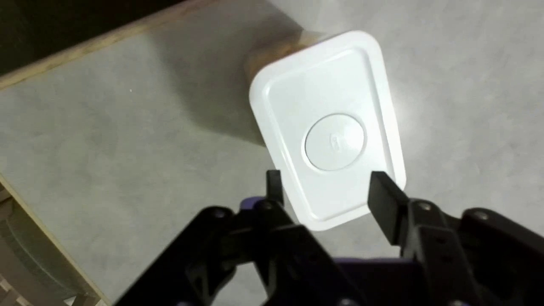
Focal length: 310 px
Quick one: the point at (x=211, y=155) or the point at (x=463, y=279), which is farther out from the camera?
point at (x=211, y=155)
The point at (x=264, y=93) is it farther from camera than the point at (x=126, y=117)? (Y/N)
N
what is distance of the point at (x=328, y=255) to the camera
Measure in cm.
9.0
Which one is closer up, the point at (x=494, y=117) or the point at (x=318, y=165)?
point at (x=318, y=165)
